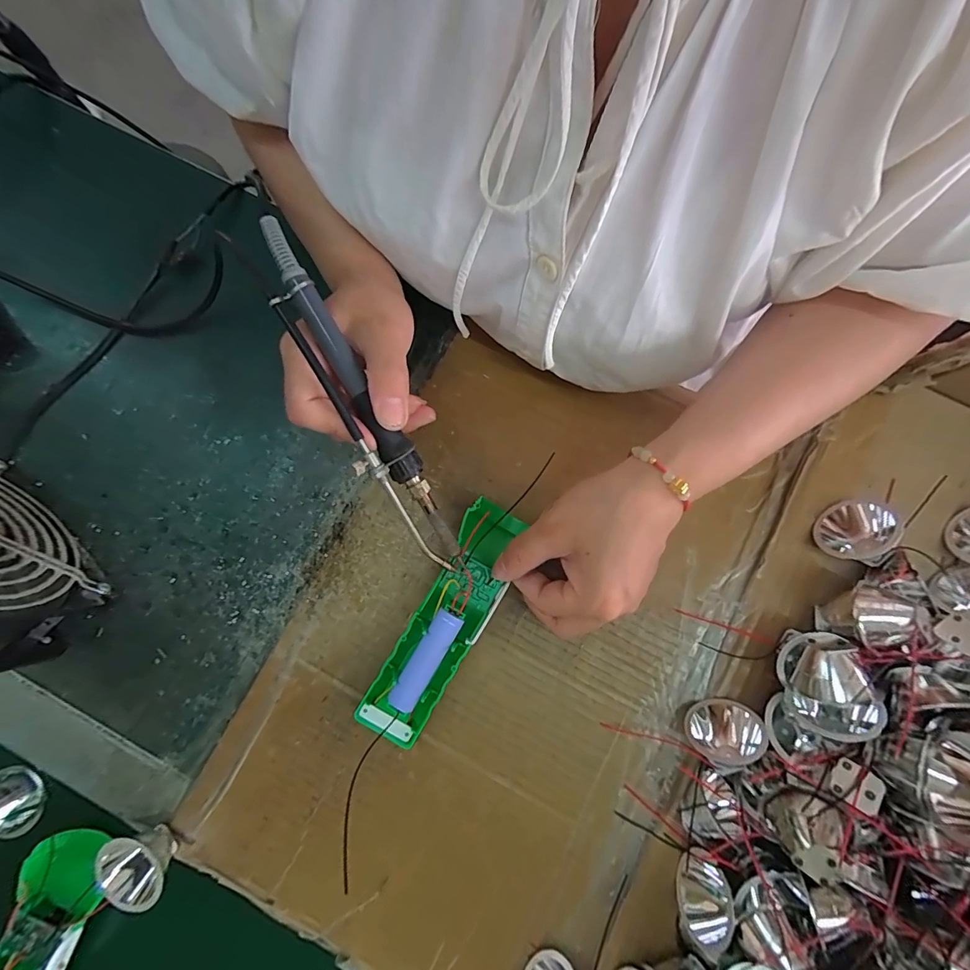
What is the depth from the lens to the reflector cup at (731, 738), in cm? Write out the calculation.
Opposite edges: (684, 733), (767, 733)
Physical span parallel to the image plane ≈ 5.0 cm
Span in the image = 767 - 684 = 83 px
Focal length ≈ 440 px
Distance = focal length × physical span / span in the image = 440 × 5.0 / 83 = 26.5 cm
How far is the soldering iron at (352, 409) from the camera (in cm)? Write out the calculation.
Opposite edges: (260, 219), (459, 555)
Physical span parallel to the image plane ≈ 20.5 cm
Span in the image = √((459 - 260)² + (555 - 219)²) = 391 px
Distance = focal length × physical span / span in the image = 440 × 20.5 / 391 = 23.1 cm
